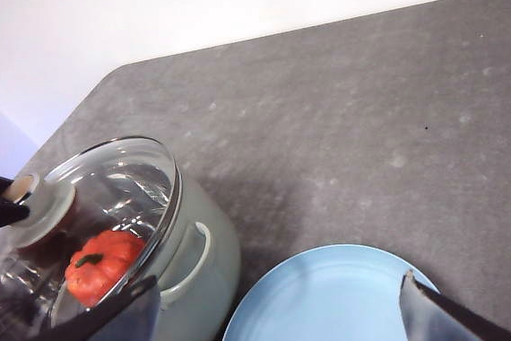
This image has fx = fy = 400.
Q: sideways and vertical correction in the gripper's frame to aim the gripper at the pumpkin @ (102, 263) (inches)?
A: 6.4 in to the left and 4.4 in down
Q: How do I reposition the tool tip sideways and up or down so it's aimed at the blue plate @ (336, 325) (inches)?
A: 2.0 in to the right and 6.1 in down
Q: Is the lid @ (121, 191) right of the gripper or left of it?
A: Left
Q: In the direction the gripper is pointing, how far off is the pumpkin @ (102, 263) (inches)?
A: 8.5 in
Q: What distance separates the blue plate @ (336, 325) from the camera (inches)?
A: 14.1 in
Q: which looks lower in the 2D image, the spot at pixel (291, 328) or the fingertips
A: The spot at pixel (291, 328)
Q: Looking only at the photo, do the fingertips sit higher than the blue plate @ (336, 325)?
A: Yes
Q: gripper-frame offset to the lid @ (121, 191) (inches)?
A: 7.1 in to the left, 3.0 in down and 12.6 in forward
